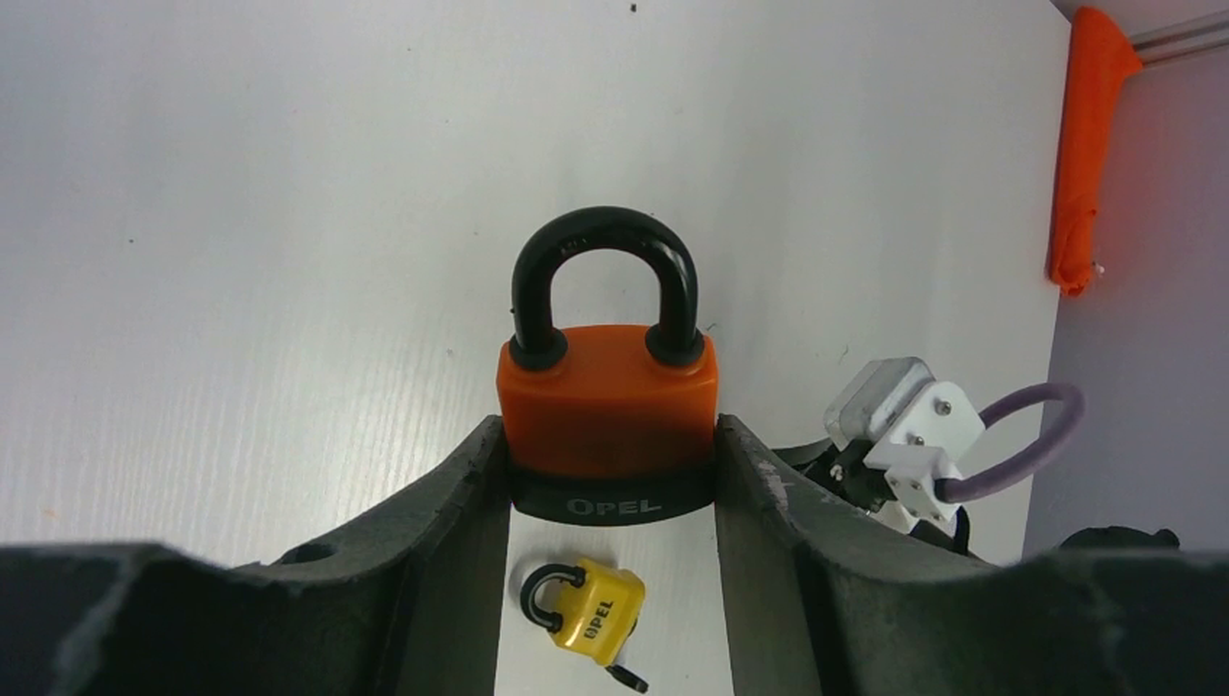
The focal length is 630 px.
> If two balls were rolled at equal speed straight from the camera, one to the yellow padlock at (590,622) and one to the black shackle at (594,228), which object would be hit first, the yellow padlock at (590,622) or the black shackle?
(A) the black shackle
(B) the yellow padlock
A
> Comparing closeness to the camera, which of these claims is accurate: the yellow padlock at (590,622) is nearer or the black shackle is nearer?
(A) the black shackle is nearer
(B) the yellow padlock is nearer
A
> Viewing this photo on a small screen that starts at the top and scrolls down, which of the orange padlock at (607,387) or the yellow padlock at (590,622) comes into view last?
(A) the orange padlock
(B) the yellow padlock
B
